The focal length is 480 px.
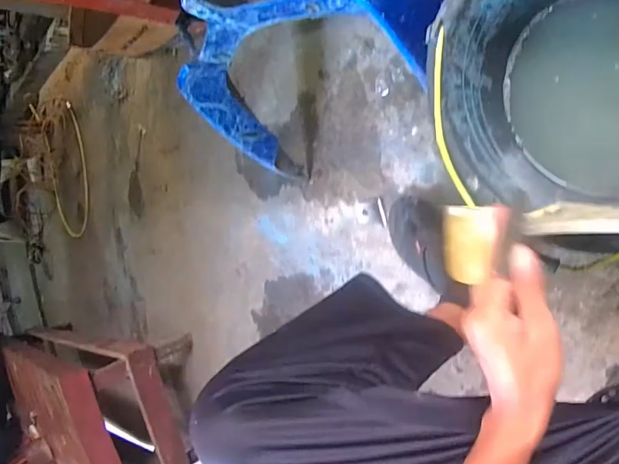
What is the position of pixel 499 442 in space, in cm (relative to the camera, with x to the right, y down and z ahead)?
(13.0, 16.0, 30.7)

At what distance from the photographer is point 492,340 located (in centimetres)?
30.7

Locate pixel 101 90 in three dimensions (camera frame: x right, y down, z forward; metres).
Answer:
(-0.747, -0.450, 1.466)

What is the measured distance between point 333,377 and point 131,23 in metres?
0.791

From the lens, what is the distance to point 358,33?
783mm

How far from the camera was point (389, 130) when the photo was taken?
30.51 inches

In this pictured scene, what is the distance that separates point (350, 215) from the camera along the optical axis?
85.9 cm

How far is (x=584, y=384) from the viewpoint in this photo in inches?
24.10

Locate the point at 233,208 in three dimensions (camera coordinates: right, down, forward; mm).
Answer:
(-175, -50, 1064)

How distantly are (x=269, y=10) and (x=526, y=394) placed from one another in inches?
19.57

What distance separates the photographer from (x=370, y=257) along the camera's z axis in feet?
2.769

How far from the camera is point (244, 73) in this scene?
1.017m

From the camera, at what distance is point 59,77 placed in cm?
172.0

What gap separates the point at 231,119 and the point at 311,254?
316 mm

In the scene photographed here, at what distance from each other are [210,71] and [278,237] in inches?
16.09

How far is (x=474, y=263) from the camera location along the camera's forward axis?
1.197ft
